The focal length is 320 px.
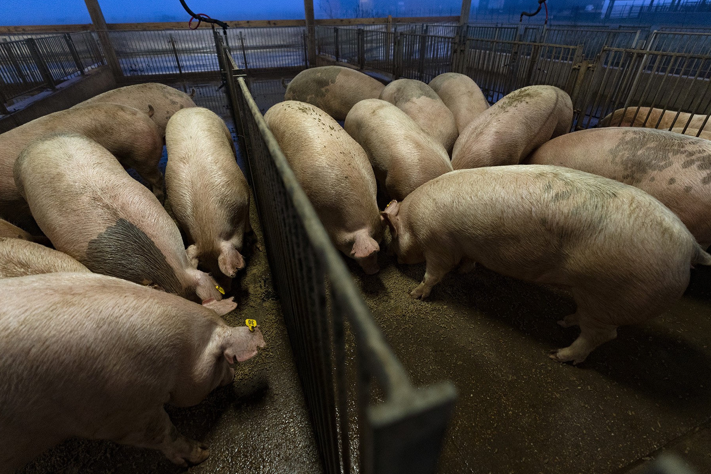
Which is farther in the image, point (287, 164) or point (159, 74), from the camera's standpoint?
point (159, 74)

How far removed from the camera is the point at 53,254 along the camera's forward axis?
6.78 ft

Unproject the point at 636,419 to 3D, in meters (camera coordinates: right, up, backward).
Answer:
(1.80, -1.17, -2.09)

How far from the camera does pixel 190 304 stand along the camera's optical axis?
1850 mm

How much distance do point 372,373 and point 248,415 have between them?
196 centimetres

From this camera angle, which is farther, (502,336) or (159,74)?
(159,74)

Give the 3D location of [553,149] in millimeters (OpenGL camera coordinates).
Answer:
(2180, 968, -3542)

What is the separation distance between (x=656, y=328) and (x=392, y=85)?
446 cm

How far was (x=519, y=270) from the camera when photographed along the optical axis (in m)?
2.40

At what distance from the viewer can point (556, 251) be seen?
2148 mm

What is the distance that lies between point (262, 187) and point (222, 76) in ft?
11.3

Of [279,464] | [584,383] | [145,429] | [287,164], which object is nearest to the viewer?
[287,164]

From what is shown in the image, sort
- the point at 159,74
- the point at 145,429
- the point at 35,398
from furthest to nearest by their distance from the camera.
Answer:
the point at 159,74
the point at 145,429
the point at 35,398

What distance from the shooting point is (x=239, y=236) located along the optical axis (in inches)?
113

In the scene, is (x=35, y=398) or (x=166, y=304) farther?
(x=166, y=304)

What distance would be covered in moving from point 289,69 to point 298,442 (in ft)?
31.2

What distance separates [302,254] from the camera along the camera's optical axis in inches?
35.7

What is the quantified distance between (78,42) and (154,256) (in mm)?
8893

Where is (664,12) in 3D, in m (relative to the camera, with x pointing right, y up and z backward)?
(8.93, 6.50, -9.32)

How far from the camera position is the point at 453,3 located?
48978 mm

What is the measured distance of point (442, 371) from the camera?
2.36 m

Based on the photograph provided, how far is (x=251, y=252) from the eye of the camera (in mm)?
3511

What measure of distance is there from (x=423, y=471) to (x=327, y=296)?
265 centimetres
